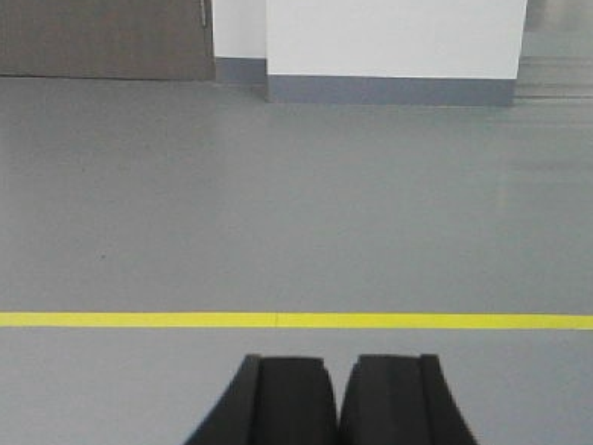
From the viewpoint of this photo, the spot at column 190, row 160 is 2.43 meters away.
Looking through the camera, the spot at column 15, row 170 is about 2.38 meters away.
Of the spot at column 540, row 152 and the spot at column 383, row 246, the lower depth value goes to the spot at column 383, row 246.
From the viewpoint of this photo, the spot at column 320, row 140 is 2.55 meters away.
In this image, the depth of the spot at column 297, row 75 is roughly 2.86 meters.
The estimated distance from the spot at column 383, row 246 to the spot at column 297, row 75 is 1.15 meters.
